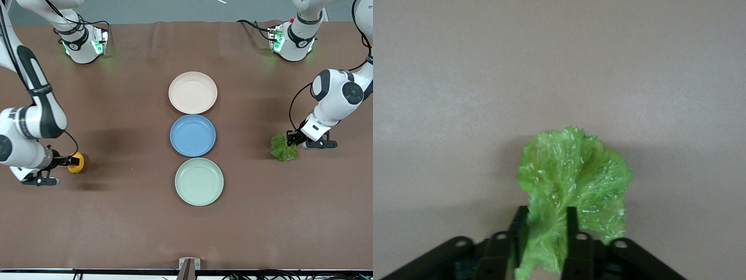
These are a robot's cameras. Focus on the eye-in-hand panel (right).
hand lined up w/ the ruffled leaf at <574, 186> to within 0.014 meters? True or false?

false

